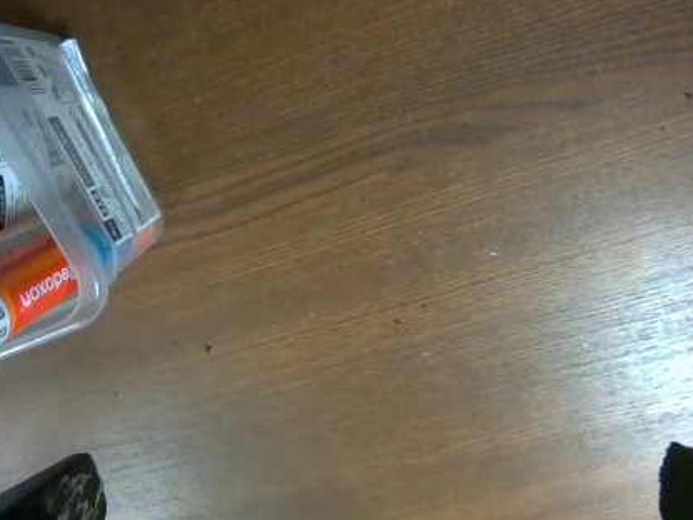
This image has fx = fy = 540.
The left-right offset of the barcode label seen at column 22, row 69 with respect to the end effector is 0.137 meters left.
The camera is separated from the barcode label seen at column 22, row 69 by 0.216 meters.
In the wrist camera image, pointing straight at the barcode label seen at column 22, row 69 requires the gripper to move up.
